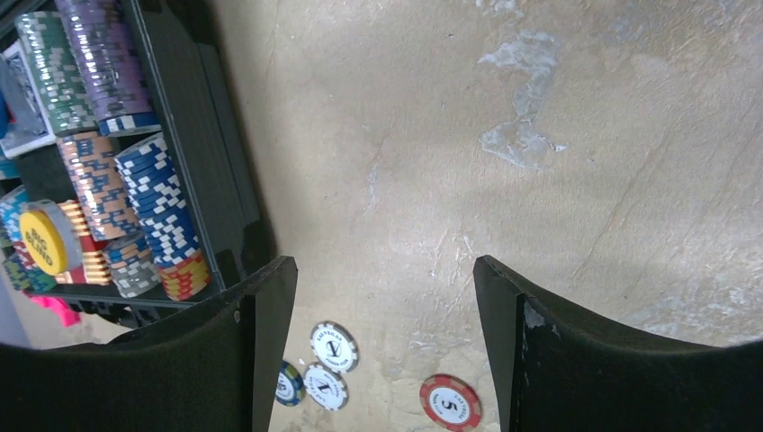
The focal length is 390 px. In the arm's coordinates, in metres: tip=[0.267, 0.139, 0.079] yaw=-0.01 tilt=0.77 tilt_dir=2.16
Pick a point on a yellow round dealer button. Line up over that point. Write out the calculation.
Yellow round dealer button: pixel (43, 242)
Where the gripper would land: (449, 219)
Gap right in the image ~ -0.278 m
Gap up in the image ~ -0.034 m
Image right, in the arm's axes = (cos(yaw), sin(yaw)) = (cos(-0.01), sin(-0.01)) = (1.000, -0.010)
Image up, in the arm's axes = (-sin(yaw), cos(yaw)) = (0.010, 1.000)
Move = gap right * image right + gap up * image up = -0.278 * (1.000, -0.010) + (-0.034) * (0.010, 1.000) = (-0.278, -0.031) m
Goal = tip + move = (0.267, 0.139) + (-0.278, -0.031) = (-0.011, 0.108) m
Distance to move = sqrt((-0.278)**2 + (-0.031)**2) = 0.280 m
Lined up before the move (within 0.02 m)? 0.280 >= 0.02, so no
